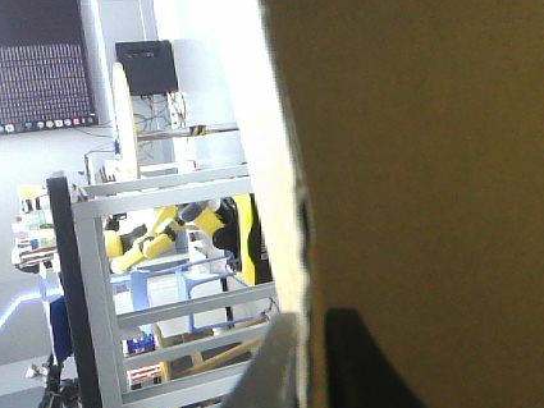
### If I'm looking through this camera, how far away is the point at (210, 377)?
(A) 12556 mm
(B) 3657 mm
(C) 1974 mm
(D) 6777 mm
(C)

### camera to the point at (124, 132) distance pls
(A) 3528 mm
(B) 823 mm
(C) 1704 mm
(A)

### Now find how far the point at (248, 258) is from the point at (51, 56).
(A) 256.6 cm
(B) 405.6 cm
(B)

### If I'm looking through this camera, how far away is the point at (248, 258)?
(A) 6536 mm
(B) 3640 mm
(B)

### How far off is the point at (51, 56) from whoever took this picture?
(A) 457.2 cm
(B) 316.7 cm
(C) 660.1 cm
(C)

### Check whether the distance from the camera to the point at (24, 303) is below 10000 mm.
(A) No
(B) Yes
(B)

